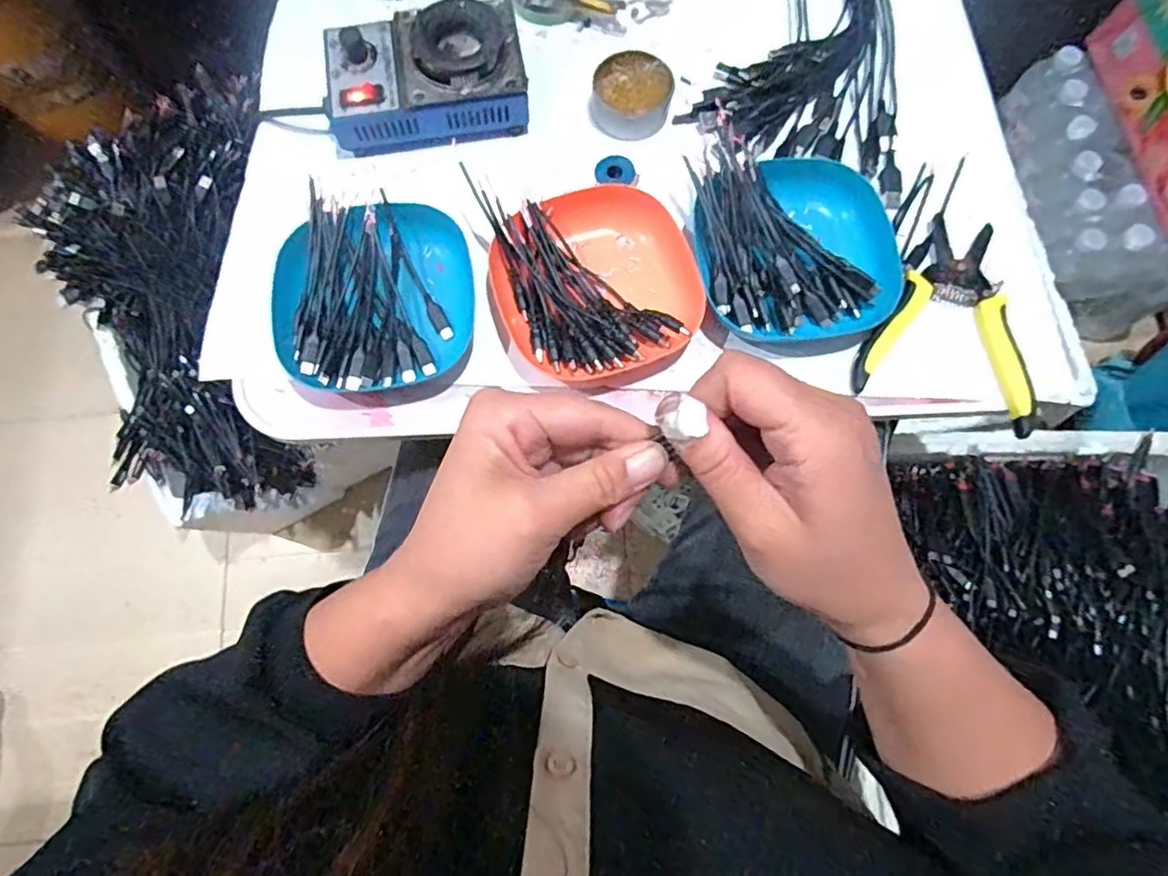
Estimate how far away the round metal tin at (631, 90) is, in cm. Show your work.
Edges: (631, 50), (631, 141)
Real size across the view ≈ 7.3 cm
Apparent size = 141 − 50 = 91 px
Focal length ≈ 610 px
Distance = focal length × real size / apparent size = 610 × 7.3 / 91 = 48.9 cm
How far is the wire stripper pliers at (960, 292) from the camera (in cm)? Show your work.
Edges: (941, 212), (1022, 438)
Real size across the view ≈ 17.3 cm
Apparent size = √((1022 − 941)² + (438 − 212)²) = 240 px
Distance = focal length × real size / apparent size = 610 × 17.3 / 240 = 44.0 cm
